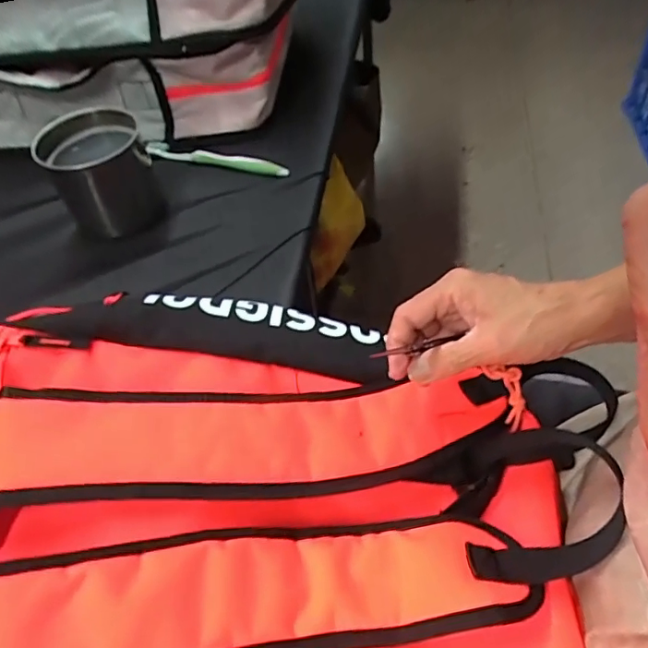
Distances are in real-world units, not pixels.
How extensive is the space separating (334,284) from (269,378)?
836 millimetres

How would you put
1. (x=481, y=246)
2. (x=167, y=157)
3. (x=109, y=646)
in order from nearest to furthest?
(x=109, y=646) < (x=167, y=157) < (x=481, y=246)

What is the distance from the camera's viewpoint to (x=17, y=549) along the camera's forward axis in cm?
32.2

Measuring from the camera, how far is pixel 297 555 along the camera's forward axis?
34.0 centimetres

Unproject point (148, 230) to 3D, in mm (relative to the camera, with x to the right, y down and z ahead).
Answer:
(-187, -99, 564)

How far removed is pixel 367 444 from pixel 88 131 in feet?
1.457

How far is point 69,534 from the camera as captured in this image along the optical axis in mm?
330

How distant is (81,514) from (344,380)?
0.686ft

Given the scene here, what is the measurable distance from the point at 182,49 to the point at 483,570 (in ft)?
1.911

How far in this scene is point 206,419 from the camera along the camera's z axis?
37.2 centimetres

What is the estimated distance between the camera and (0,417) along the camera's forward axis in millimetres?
340

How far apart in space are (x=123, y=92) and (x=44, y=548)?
529 millimetres

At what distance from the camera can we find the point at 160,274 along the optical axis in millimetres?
521

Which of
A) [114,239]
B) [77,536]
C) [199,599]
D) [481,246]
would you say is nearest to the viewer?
[199,599]

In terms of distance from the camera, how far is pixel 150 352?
422mm

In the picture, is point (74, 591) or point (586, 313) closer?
point (74, 591)

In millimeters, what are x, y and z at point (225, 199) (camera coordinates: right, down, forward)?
(-108, -136, 585)

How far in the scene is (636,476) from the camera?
26.4 cm

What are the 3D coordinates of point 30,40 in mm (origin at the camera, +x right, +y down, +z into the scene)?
(-336, -324, 607)

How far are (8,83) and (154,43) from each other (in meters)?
0.201

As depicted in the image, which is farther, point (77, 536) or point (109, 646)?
point (77, 536)

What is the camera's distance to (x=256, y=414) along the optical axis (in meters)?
0.381

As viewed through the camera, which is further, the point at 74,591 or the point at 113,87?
the point at 113,87
